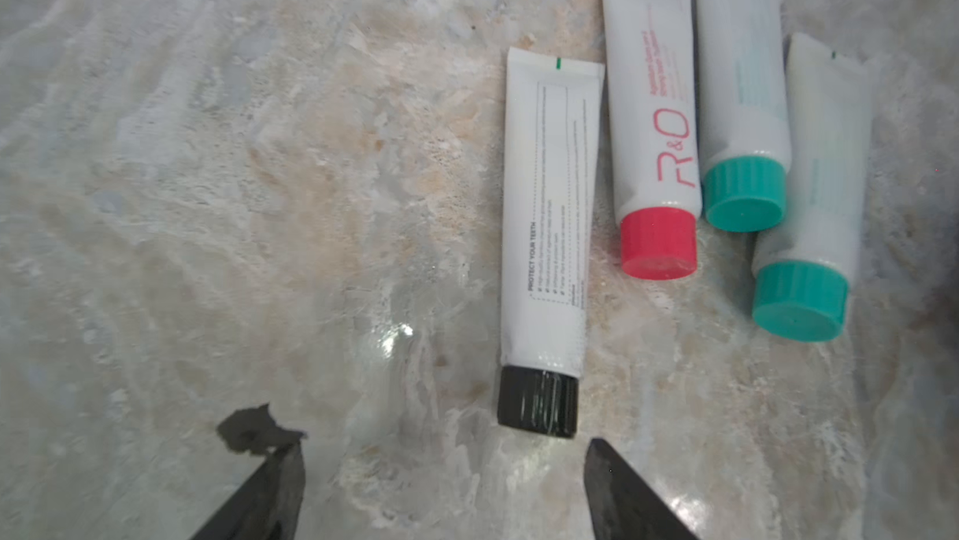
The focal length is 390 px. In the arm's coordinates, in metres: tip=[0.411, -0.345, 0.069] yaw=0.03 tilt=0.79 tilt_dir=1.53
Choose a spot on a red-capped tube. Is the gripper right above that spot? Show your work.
Red-capped tube: at (653, 110)
Spot straight below the gripper: (440, 422)
Error right in the picture ≈ 0.092 m
Error up in the picture ≈ 0.116 m
Picture right, in the arm's axes = (cos(yaw), sin(yaw)) = (cos(0.03), sin(0.03)) = (1.000, 0.030)
Picture up, in the arm's axes = (-sin(yaw), cos(yaw)) = (-0.030, 1.000)
Move = error right · picture right + error up · picture up = 0.092 · (1.000, 0.030) + 0.116 · (-0.030, 1.000) = (0.089, 0.119) m
Target = tip + move = (0.411, -0.345) + (0.089, 0.119) = (0.500, -0.226) m
Length of the move = √(0.089² + 0.119²) = 0.149 m
Lined up (within 0.02 m)? 0.149 ≥ 0.02, so no
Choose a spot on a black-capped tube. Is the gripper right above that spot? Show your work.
Black-capped tube: at (551, 217)
Spot straight below the gripper: (440, 422)
Error right in the picture ≈ 0.043 m
Error up in the picture ≈ 0.071 m
Picture right, in the arm's axes = (cos(yaw), sin(yaw)) = (cos(0.03), sin(0.03)) = (1.000, 0.030)
Picture up, in the arm's axes = (-sin(yaw), cos(yaw)) = (-0.030, 1.000)
Move = error right · picture right + error up · picture up = 0.043 · (1.000, 0.030) + 0.071 · (-0.030, 1.000) = (0.041, 0.072) m
Target = tip + move = (0.411, -0.345) + (0.041, 0.072) = (0.452, -0.273) m
Length of the move = √(0.041² + 0.072²) = 0.083 m
Lined up (within 0.02 m)? 0.083 ≥ 0.02, so no
